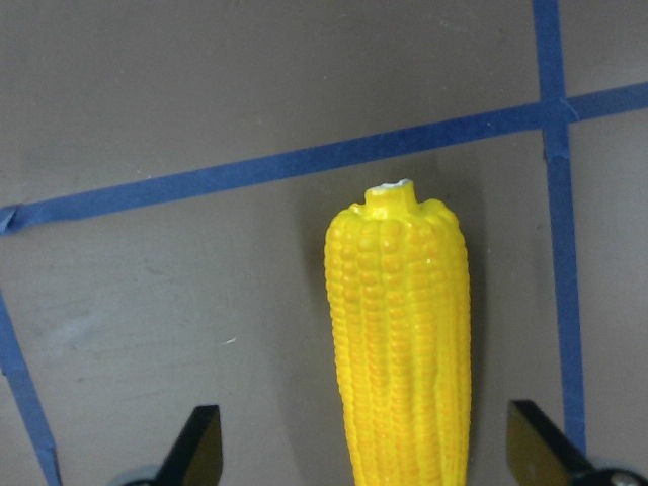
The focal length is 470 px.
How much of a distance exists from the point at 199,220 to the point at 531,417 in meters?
0.135

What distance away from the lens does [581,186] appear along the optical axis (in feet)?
0.638

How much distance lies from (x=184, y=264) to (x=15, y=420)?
0.104 metres

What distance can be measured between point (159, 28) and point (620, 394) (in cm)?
25.3

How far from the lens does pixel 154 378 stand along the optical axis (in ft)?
0.666

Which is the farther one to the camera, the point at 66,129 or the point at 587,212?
the point at 587,212

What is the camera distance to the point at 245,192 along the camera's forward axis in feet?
0.611

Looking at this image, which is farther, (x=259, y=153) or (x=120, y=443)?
(x=120, y=443)

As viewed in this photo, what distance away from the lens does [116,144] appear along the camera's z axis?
17.9 centimetres

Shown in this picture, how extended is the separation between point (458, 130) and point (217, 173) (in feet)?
0.316

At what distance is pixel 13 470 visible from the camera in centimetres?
21.0

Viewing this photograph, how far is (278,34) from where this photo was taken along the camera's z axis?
17.4 centimetres

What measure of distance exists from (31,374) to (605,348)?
253 mm

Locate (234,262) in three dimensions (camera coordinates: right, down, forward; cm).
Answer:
(-3.7, 0.7, 19.3)

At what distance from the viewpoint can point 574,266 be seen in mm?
203

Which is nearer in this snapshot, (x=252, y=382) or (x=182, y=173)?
(x=182, y=173)

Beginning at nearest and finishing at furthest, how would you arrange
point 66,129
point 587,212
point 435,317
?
1. point 435,317
2. point 66,129
3. point 587,212

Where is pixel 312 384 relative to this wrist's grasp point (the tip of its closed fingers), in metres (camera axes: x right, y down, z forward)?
(-0.018, 0.004, 0.048)

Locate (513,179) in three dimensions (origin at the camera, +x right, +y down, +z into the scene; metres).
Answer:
(0.077, -0.027, 0.192)

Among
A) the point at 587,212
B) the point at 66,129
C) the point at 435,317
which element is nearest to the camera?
the point at 435,317

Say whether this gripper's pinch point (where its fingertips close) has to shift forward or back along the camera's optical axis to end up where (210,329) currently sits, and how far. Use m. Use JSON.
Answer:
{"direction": "forward", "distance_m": 0.039}

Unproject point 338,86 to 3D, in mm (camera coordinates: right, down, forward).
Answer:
(5, -60, 179)

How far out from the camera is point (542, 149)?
0.622 feet

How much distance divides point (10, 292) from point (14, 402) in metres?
0.051

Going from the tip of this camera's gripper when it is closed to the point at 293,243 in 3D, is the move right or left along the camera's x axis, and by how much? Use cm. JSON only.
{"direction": "left", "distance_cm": 2.5}

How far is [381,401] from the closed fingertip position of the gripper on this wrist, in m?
0.009

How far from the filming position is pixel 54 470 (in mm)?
211
